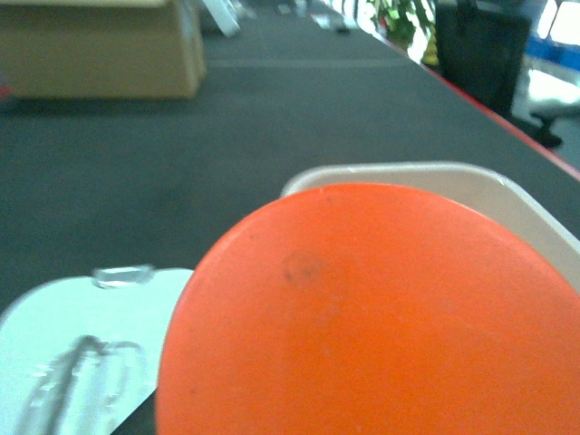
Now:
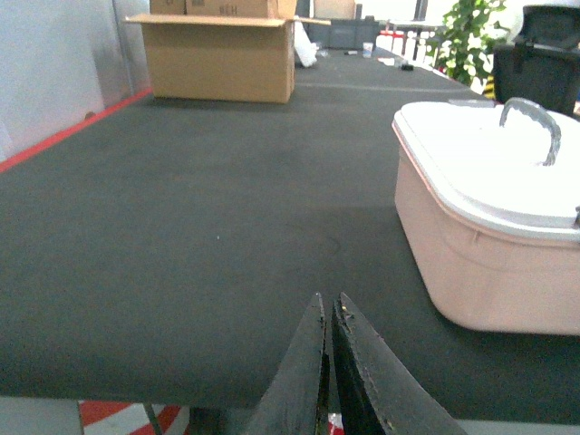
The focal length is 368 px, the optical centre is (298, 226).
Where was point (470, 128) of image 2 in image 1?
hidden
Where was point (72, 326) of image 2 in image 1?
out of view
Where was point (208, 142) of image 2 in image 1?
[69, 180]
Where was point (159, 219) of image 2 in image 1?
out of view
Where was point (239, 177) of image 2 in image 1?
[95, 249]
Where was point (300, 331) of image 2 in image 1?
on the gripper
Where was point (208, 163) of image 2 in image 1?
[57, 224]
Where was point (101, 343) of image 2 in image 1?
out of view
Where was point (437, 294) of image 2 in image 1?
out of view
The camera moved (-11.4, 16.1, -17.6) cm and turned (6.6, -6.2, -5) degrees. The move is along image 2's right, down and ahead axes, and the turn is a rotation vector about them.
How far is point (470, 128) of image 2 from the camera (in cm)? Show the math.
Match in image 1: hidden, so can't triangulate
Estimated depth ≈ 43.8 cm
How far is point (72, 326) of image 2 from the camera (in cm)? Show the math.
Match in image 1: out of view, so can't triangulate
Estimated depth ≈ 37.7 cm
